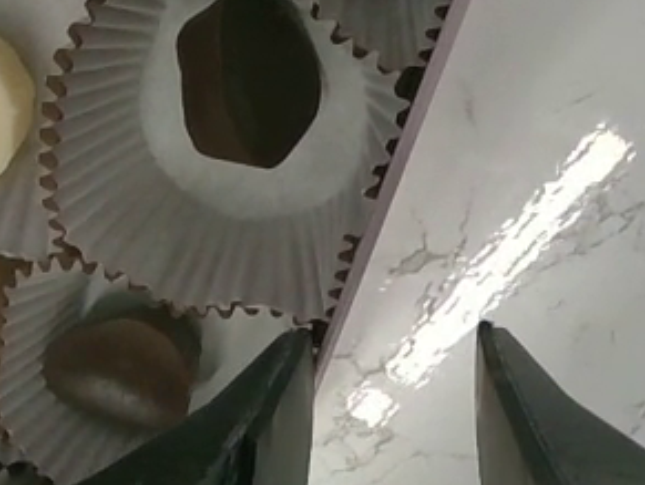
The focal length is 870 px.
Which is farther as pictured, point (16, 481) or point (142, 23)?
point (16, 481)

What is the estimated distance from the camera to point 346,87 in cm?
17.7

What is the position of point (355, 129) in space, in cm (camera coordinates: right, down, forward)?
(0.7, -2.3, 18.1)

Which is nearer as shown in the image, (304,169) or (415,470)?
(304,169)

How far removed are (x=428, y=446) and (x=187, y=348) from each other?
72 mm

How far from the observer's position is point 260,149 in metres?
0.162

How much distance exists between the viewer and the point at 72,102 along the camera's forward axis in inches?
6.42

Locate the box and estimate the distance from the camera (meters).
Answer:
(437, 74), 0.177 meters

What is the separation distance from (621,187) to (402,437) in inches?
3.44

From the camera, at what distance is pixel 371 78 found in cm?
17.3

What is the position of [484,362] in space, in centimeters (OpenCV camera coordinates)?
(2.5, 1.8, 13.2)

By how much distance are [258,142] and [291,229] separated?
1.23 inches

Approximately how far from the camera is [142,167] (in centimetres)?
17.9

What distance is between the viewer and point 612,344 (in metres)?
0.210

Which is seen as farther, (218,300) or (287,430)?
(218,300)

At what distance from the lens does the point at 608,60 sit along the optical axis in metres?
0.181

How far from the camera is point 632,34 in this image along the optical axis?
17.8 centimetres

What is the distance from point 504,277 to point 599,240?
0.024m
